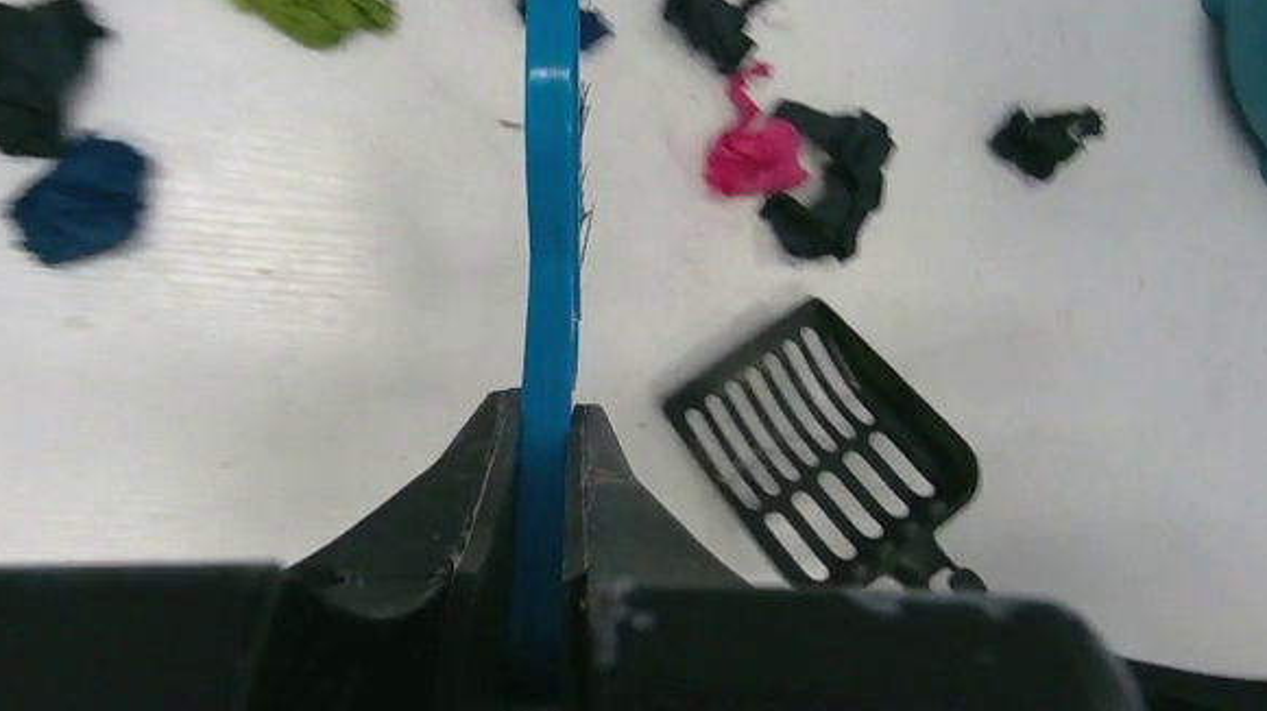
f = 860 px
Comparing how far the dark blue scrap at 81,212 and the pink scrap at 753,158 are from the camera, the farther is the pink scrap.
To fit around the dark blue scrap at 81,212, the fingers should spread 35 mm.
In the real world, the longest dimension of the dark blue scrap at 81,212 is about 54 mm.
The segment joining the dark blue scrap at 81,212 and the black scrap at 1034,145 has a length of 446 mm.
